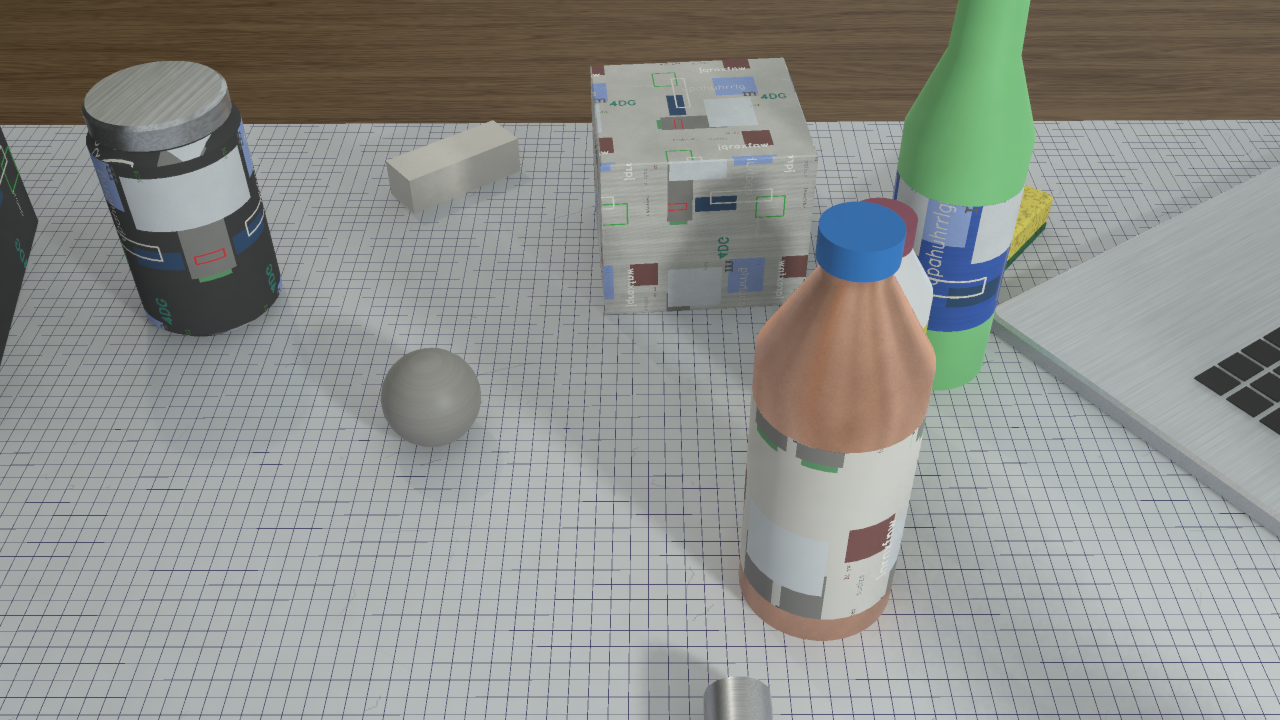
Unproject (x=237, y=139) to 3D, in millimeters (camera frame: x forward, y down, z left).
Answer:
(625, -112, 205)

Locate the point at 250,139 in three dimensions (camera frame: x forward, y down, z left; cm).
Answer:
(83.3, -15.0, 26.4)

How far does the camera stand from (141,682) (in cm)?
50.9

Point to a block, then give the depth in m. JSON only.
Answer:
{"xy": [453, 166], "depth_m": 0.764}

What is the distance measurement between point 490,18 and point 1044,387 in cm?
240.0

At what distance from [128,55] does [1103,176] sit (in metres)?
2.454

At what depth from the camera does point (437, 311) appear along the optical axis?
27.23 inches

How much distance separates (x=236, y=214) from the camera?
0.638m

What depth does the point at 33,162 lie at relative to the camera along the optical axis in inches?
31.99

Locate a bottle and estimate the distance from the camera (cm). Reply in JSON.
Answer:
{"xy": [834, 433], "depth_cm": 44.1}

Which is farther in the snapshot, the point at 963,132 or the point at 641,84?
the point at 641,84

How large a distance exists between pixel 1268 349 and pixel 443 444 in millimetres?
430

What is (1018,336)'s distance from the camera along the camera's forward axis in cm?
65.6

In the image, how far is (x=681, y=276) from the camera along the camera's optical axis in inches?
26.52

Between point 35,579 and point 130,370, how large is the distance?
14.1 centimetres

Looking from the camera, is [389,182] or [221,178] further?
[389,182]

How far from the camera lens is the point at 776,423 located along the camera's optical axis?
45.5 centimetres

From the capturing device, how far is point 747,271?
0.675 m

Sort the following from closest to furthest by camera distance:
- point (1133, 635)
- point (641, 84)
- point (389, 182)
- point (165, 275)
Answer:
point (1133, 635)
point (165, 275)
point (641, 84)
point (389, 182)
